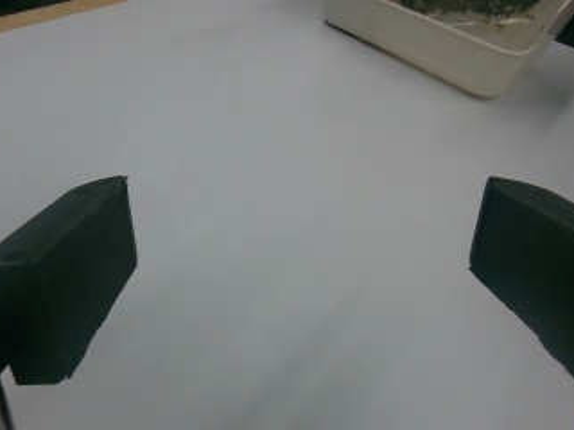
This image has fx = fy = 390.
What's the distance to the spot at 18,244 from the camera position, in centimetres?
It's roughly 6.2 cm from the lens.

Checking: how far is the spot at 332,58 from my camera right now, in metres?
It's roughly 0.394 m from the lens.

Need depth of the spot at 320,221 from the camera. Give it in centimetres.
About 24.6 cm from the camera.

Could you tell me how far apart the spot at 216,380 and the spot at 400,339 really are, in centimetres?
Best guess: 9.5 cm.

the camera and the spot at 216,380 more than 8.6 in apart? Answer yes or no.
No.

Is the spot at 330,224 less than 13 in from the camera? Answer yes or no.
Yes.

